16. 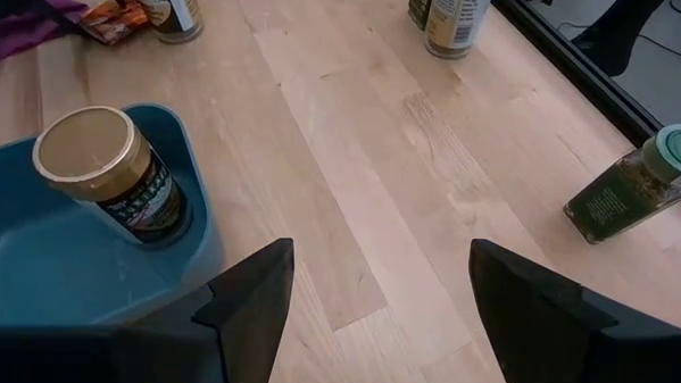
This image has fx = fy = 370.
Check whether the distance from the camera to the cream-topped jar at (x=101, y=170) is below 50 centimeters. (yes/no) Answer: Yes.
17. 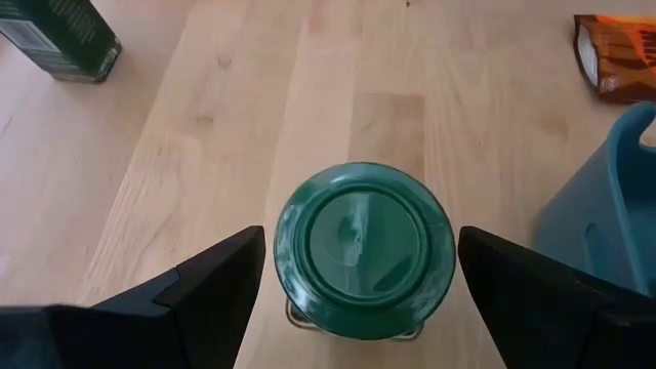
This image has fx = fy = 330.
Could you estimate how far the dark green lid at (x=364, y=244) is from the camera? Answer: 8.0 centimeters.
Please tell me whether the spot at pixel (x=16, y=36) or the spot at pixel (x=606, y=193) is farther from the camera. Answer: The spot at pixel (x=16, y=36).
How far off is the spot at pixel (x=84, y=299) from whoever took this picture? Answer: 17.9 centimeters.
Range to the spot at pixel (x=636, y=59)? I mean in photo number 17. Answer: 22.1 centimeters.
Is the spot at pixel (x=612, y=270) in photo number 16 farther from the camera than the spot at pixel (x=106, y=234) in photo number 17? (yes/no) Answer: Yes.
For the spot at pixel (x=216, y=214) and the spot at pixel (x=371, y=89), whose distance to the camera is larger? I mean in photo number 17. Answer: The spot at pixel (x=371, y=89).
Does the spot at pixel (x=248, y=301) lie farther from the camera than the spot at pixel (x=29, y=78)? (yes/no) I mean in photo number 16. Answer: No.
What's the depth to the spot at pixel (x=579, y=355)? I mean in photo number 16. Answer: 6.2 centimeters.
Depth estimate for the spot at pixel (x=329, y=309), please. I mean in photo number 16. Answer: 28.8 centimeters.
